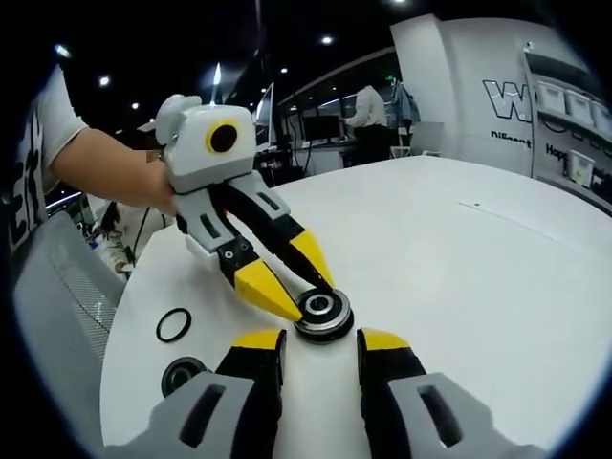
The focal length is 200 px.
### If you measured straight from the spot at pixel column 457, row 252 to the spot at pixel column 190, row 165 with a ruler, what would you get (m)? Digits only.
0.262

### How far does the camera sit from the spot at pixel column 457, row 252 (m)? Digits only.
0.180

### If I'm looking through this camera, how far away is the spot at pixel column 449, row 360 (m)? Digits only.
0.087

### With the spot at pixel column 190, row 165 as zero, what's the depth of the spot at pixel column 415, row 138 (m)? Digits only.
1.828

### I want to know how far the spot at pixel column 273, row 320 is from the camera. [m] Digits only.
0.149

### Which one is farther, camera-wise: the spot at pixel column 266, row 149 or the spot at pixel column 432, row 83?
spot at pixel column 432, row 83

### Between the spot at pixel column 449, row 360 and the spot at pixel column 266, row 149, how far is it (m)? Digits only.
0.696

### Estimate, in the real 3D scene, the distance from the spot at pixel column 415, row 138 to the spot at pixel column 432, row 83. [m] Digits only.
0.756

